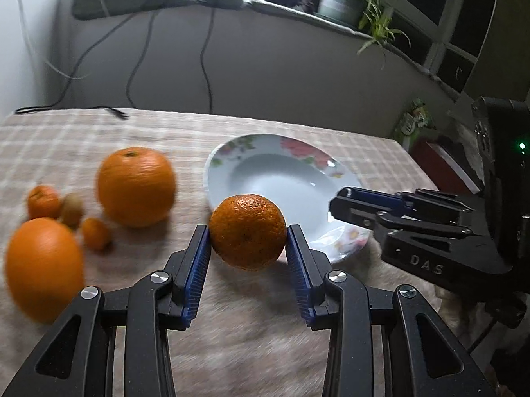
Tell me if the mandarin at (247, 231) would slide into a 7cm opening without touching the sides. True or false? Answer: True.
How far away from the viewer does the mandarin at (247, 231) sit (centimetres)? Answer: Approximately 10.3cm.
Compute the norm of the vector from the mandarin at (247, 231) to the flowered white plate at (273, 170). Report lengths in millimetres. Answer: Approximately 186mm.
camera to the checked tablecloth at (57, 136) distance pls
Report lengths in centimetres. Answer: Approximately 24.6cm.
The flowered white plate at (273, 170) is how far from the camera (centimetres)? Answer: Approximately 28.5cm.
